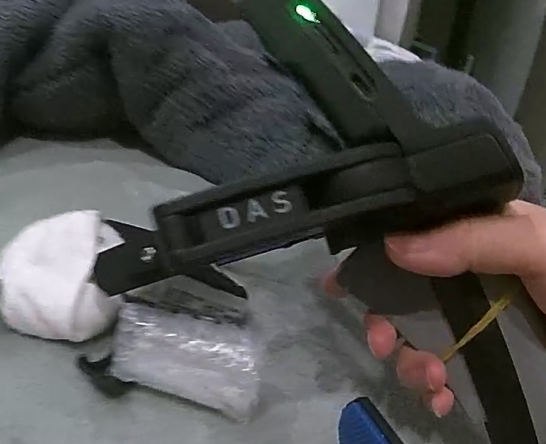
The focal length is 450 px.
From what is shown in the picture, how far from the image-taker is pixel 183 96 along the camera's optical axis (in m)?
0.354

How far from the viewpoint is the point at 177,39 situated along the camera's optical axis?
343 mm

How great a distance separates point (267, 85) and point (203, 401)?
0.925ft

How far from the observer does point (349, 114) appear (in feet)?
0.492

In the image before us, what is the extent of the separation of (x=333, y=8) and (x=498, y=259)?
2.465 meters

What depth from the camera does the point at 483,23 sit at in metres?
3.427

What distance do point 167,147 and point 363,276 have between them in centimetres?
25.3

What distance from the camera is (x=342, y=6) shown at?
7.434 ft

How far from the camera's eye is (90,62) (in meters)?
0.327

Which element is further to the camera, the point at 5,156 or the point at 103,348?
the point at 5,156

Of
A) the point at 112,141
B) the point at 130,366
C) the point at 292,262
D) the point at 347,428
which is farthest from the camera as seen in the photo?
the point at 112,141

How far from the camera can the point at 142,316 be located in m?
0.180

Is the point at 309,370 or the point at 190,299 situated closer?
the point at 190,299

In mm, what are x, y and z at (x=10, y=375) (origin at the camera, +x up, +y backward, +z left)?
(-69, -169, 116)

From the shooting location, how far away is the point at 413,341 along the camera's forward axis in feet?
0.551

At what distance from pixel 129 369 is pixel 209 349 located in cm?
3.5

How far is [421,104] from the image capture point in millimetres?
291

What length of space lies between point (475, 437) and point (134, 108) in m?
0.345

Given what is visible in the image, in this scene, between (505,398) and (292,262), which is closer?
(505,398)

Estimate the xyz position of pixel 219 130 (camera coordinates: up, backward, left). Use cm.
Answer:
(7.5, -36.4, 4.2)

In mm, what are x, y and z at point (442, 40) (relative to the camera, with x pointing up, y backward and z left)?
(1605, -3623, -1593)

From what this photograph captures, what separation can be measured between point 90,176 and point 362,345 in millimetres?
233

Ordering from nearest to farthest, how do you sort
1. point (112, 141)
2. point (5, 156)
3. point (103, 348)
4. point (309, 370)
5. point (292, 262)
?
point (103, 348), point (309, 370), point (292, 262), point (5, 156), point (112, 141)
